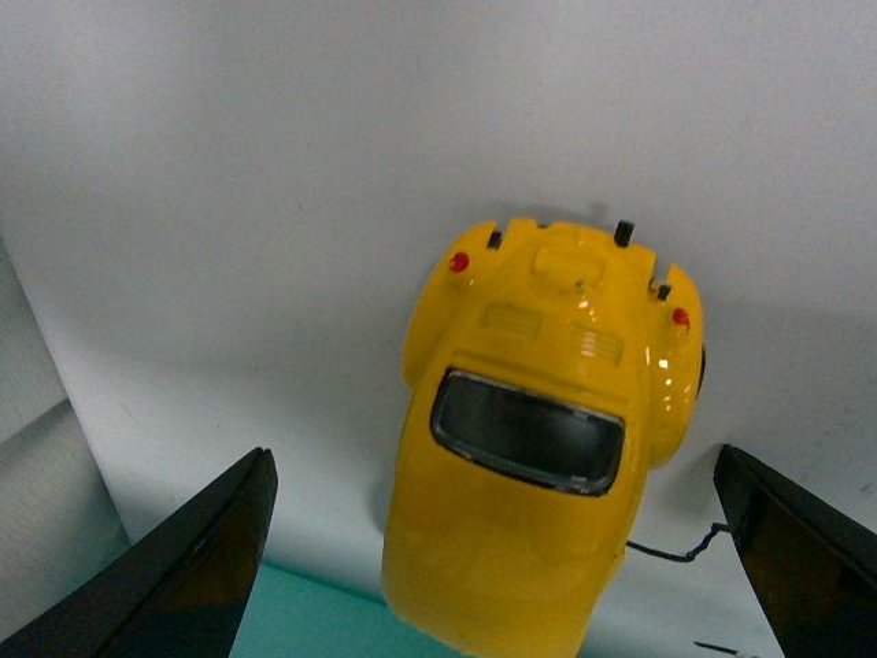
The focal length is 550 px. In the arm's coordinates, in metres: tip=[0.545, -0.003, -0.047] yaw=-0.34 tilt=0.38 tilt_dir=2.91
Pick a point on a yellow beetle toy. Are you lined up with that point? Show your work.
Yellow beetle toy: pixel (543, 453)
Going straight down, the gripper lands at: (485, 451)
Offset right in the picture ≈ 0.011 m
Offset up in the picture ≈ 0.019 m
Picture right, in the arm's axes = (cos(yaw), sin(yaw)) = (cos(-0.34), sin(-0.34)) = (0.943, -0.333)
Picture up, in the arm's axes = (-sin(yaw), cos(yaw)) = (0.333, 0.943)
Move = offset right × picture right + offset up × picture up = 0.011 × (0.943, -0.333) + 0.019 × (0.333, 0.943) = (0.017, 0.014) m
Goal = tip + move = (0.545, -0.003) + (0.017, 0.014) = (0.562, 0.011) m
Distance to move = √(0.017² + 0.014²) = 0.022 m
Lined up (within 0.02 m)? 0.022 ≥ 0.02, so no
